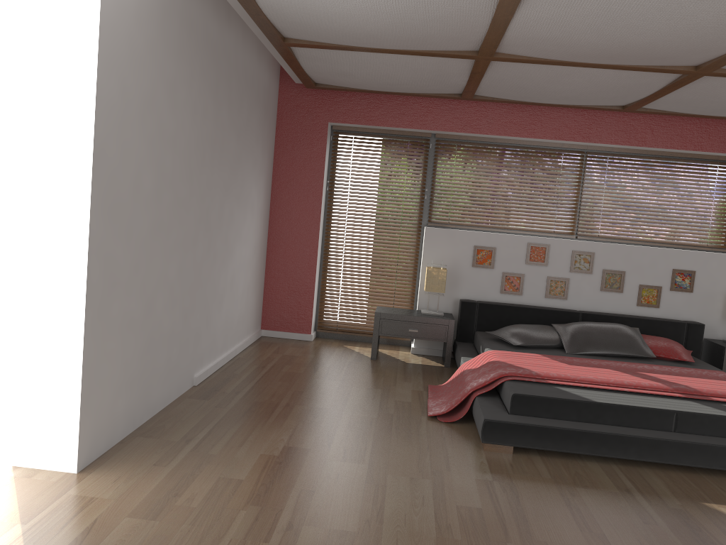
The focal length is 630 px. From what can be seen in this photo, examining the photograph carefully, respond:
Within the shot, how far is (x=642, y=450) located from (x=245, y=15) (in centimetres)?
342

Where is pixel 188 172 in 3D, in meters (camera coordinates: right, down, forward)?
(-1.05, -0.61, 3.81)

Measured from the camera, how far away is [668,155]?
5886mm

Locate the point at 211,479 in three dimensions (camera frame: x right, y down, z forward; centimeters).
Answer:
(-69, 94, 285)

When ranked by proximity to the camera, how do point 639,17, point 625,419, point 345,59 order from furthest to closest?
point 345,59 → point 625,419 → point 639,17

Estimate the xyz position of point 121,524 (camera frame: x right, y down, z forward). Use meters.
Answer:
(-0.92, 0.96, 2.39)

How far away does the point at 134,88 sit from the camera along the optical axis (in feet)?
9.81

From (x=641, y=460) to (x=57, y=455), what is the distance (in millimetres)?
2961

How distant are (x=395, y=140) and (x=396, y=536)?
431 centimetres

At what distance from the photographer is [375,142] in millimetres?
6123

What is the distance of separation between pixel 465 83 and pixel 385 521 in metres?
3.56

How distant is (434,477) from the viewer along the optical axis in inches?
122

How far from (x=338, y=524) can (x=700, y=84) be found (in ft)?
12.7

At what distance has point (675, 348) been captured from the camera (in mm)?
5082

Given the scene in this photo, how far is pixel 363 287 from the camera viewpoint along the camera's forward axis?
6217mm

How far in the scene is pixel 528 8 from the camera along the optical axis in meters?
3.20

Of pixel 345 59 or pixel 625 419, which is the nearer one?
pixel 625 419

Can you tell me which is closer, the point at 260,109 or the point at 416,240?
the point at 260,109

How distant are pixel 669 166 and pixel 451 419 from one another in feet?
11.8

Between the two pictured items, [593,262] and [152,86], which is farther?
[593,262]

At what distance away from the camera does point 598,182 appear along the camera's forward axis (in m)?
5.99

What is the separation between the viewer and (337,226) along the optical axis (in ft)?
20.4

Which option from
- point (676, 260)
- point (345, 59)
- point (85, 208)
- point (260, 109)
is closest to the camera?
point (85, 208)
